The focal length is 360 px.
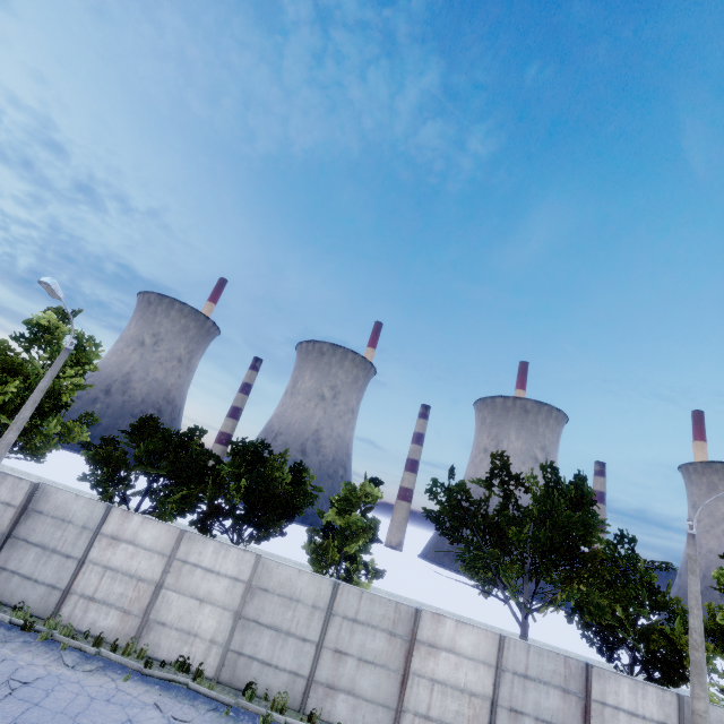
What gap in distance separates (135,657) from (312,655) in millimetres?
5588

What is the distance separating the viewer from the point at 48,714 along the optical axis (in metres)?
8.26

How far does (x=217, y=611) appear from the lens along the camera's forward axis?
12180 mm

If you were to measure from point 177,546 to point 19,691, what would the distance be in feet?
15.3

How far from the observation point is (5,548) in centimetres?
1266

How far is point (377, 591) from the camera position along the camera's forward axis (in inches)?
1316

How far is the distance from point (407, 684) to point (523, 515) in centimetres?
932

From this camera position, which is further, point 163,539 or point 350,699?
point 163,539

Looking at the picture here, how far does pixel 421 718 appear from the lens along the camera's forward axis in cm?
1130

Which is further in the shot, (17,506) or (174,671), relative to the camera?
(17,506)

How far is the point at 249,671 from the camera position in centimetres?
1159

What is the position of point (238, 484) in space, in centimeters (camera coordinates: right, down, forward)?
(-619, 613, 1809)

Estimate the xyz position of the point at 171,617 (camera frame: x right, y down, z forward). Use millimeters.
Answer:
(-6360, 8511, 12078)

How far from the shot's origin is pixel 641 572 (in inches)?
563

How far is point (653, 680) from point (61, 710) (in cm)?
2249

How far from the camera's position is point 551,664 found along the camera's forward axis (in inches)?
470

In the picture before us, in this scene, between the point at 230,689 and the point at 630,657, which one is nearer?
the point at 230,689

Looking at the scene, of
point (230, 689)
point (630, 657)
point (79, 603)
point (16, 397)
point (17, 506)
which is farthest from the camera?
point (630, 657)

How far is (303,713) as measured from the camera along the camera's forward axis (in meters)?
11.2

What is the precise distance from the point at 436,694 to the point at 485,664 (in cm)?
185

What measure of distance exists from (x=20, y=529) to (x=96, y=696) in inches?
273

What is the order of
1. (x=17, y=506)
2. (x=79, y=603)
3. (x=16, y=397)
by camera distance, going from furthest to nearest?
(x=16, y=397)
(x=17, y=506)
(x=79, y=603)

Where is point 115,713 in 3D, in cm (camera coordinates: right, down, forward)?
(-606, 866, 892)
